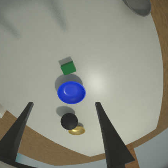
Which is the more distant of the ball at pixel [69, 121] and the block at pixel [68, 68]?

ball

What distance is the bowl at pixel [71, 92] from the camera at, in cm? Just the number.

29.8

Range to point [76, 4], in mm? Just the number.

170

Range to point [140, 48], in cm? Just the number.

24.6

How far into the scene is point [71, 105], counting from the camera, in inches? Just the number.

13.1

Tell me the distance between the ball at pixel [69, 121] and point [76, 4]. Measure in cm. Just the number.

35.3

